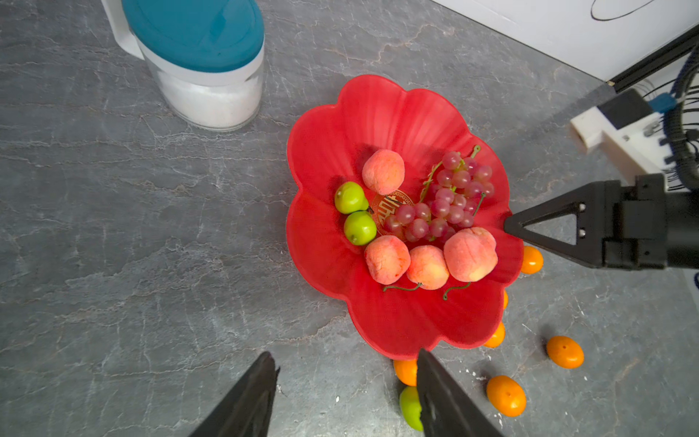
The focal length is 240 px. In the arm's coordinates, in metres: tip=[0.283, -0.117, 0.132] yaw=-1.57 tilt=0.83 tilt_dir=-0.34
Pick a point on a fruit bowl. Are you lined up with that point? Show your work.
Fruit bowl: at (378, 113)
Going straight down, the gripper lands at: (292, 331)
Gap right in the picture ≈ 0.074 m
Gap up in the picture ≈ 0.206 m
Picture right, in the arm's axes = (cos(yaw), sin(yaw)) = (cos(-1.57), sin(-1.57)) = (0.001, -1.000)
Picture up, in the arm's axes = (-sin(yaw), cos(yaw)) = (1.000, 0.001)
Move = gap right × picture right + gap up × picture up = 0.074 × (0.001, -1.000) + 0.206 × (1.000, 0.001) = (0.206, -0.074) m
Target = tip + move = (0.283, -0.117) + (0.206, -0.074) = (0.489, -0.191) m
Distance to move = √(0.206² + (-0.074)²) = 0.219 m
Lined up (within 0.02 m)? 0.219 ≥ 0.02, so no
